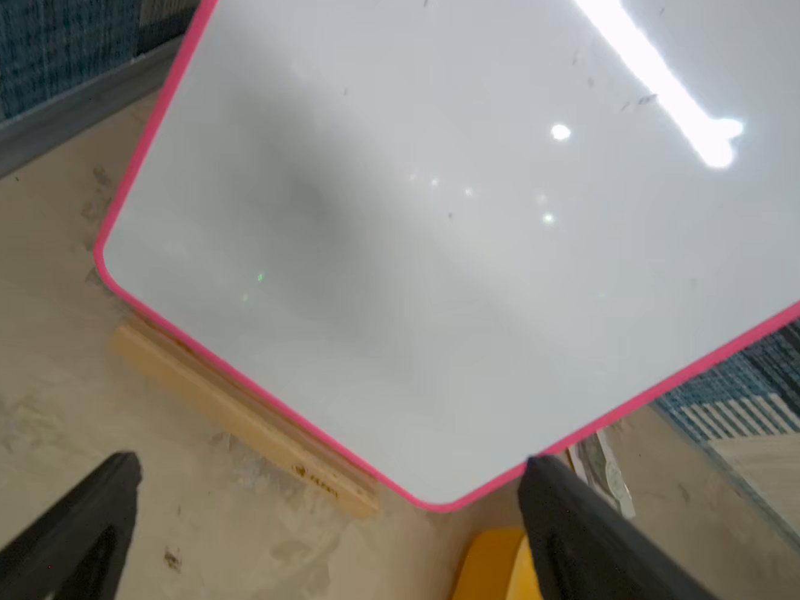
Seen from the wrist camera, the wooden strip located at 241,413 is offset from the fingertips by 5.9 centimeters left.
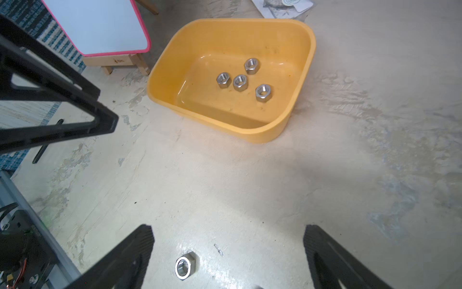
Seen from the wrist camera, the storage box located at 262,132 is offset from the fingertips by 3.6 centimeters right.
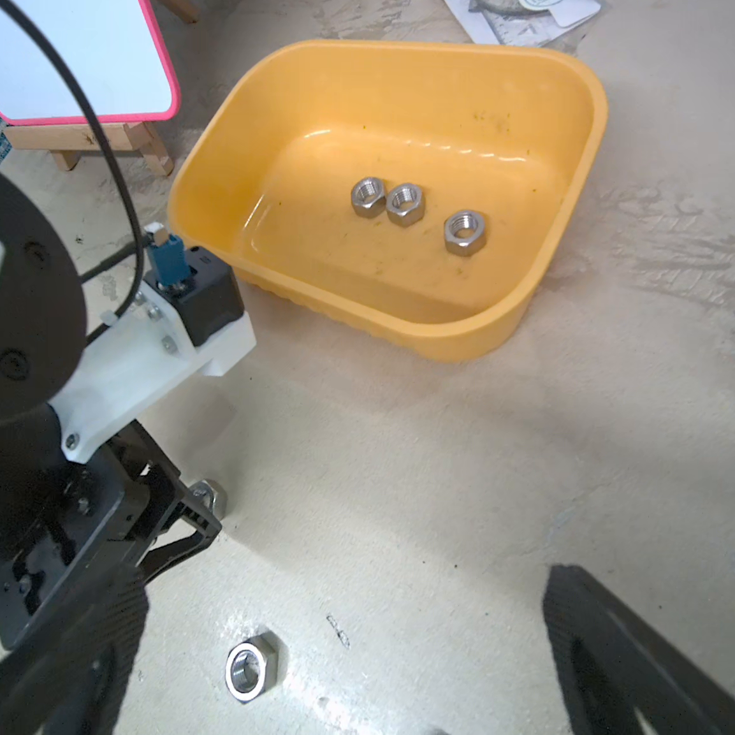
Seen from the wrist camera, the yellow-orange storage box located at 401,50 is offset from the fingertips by 3.2 centimeters right.
